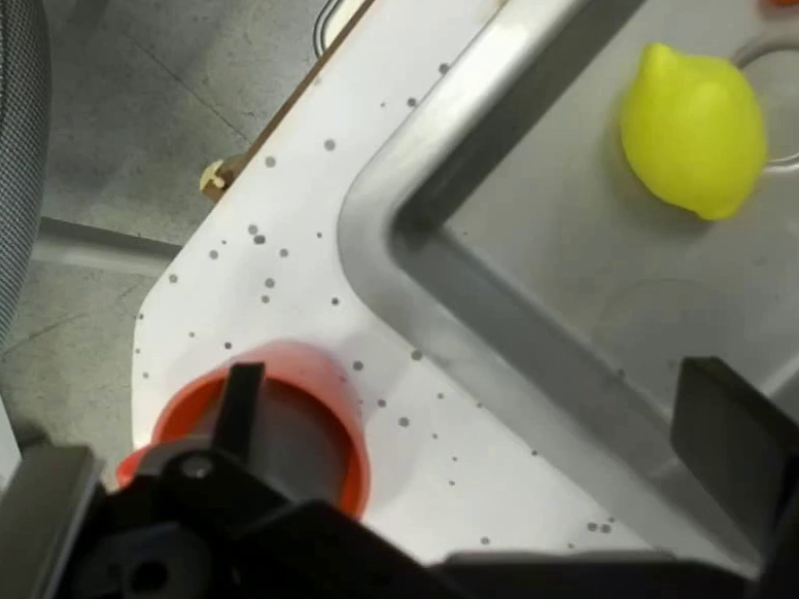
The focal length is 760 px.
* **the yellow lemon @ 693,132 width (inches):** 1.8
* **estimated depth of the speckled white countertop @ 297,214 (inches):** 8.6
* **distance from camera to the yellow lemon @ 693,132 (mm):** 225
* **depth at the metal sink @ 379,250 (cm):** 21.4
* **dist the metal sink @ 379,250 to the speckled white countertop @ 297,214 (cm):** 2.6
